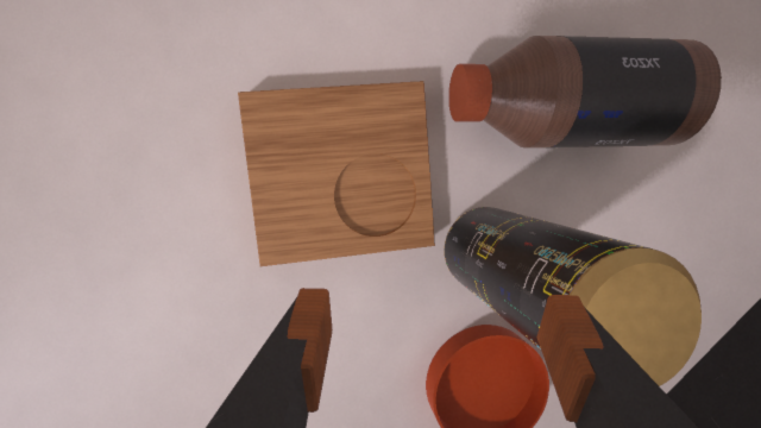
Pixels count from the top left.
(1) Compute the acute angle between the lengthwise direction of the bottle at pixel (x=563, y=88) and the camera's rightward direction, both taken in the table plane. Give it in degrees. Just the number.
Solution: 1
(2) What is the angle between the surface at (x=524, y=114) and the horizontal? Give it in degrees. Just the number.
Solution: 47
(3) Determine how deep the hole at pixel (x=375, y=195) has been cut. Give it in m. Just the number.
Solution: 0.004
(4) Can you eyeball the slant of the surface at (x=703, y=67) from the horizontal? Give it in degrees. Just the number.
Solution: 18
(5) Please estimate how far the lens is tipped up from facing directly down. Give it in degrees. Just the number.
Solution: 12
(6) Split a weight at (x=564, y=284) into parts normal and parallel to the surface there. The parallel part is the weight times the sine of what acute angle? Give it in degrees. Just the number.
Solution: 90
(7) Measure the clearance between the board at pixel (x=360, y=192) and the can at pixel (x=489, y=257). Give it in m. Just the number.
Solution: 0.010
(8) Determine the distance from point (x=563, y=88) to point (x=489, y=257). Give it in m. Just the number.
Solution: 0.089
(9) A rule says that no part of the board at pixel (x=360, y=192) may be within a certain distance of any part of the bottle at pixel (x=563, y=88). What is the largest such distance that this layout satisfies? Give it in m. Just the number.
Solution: 0.014
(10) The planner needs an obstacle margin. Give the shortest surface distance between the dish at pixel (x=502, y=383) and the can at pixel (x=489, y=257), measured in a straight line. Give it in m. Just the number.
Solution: 0.026
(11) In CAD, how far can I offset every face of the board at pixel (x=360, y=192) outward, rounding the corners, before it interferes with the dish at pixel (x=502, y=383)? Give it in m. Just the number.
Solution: 0.066
